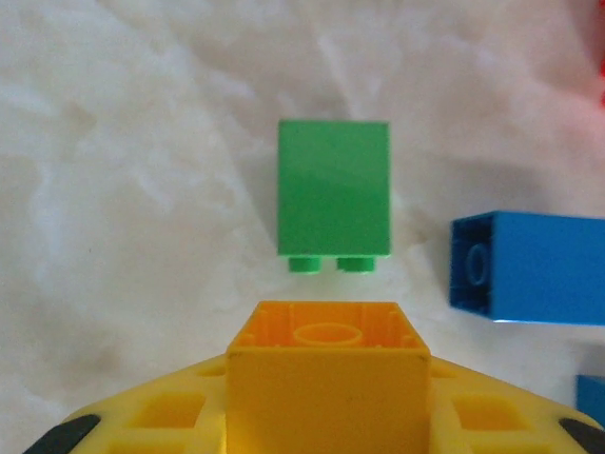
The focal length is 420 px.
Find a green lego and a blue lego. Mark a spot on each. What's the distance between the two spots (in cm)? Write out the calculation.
Green lego: at (334, 161), depth ≈ 11.5 cm
Blue lego: at (524, 267), depth ≈ 11.8 cm
Difference across the image ≈ 6.2 cm
Depth difference = 11.8 − 11.5 = 0.3 cm
Total distance = √(difference across the image² + depth difference²) = √(6.2² + 0.3²) = 6.2 cm
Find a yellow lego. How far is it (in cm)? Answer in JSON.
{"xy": [323, 387], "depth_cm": 5.8}
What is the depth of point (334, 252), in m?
0.114
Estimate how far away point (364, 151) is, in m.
0.116
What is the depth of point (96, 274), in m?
0.138
